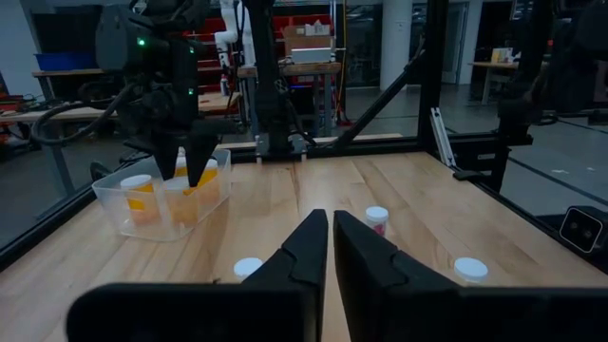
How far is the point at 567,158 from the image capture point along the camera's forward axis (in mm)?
3030

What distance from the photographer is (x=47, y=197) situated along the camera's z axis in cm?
271.9

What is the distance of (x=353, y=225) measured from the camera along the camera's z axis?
0.09m

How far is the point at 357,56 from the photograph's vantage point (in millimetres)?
4956

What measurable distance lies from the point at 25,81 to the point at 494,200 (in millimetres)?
5885

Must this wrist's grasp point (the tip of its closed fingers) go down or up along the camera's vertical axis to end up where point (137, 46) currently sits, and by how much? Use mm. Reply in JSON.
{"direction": "up", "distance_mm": 170}

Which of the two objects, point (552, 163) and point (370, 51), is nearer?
point (552, 163)

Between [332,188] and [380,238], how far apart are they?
0.51 m

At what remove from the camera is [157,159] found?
1.436 feet

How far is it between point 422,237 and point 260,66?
1.568 ft

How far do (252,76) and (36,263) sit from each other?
2.08 meters

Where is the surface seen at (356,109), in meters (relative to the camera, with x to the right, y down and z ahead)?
(0.756, -0.960, 4.593)

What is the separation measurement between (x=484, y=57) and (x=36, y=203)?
6254mm

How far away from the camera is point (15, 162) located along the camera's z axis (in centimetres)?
366.7

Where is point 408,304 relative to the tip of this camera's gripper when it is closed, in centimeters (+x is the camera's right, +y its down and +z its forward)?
(0.7, 0.2, -5.9)

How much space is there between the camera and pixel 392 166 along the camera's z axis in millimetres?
686

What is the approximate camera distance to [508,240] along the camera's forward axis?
16.17 inches

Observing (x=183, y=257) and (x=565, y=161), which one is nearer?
(x=183, y=257)

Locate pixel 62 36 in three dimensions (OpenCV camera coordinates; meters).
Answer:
(-3.620, -2.041, 4.516)

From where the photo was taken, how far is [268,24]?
633mm

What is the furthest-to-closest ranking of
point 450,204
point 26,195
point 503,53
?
point 503,53 > point 26,195 > point 450,204

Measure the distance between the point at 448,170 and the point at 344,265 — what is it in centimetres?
63.8

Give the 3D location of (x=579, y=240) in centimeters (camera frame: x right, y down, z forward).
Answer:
(33.4, 8.1, 37.1)

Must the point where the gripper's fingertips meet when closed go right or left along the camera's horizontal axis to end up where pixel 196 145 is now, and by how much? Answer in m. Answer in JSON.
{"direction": "left", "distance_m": 0.164}

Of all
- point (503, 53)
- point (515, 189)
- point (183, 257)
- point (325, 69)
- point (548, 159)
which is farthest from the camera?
point (503, 53)

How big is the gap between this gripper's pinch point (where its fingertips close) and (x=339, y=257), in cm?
1.8

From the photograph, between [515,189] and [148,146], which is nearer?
[148,146]
